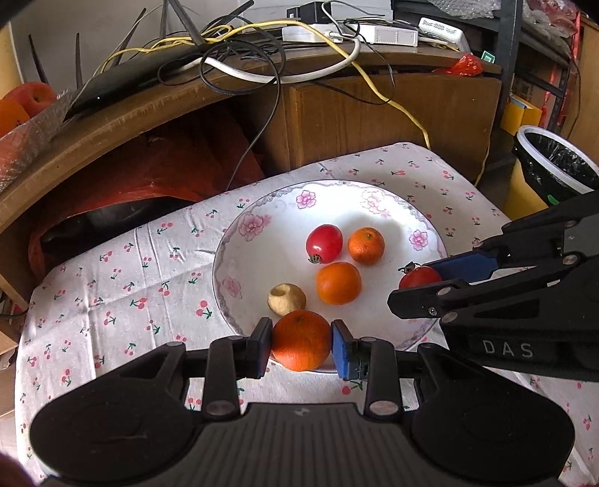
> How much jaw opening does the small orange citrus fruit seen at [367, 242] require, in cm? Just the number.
3.0
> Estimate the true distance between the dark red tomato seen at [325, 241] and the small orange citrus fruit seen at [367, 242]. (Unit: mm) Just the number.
33
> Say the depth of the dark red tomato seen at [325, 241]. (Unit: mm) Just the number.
221
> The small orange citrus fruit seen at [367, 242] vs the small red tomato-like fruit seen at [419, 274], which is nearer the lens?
small red tomato-like fruit
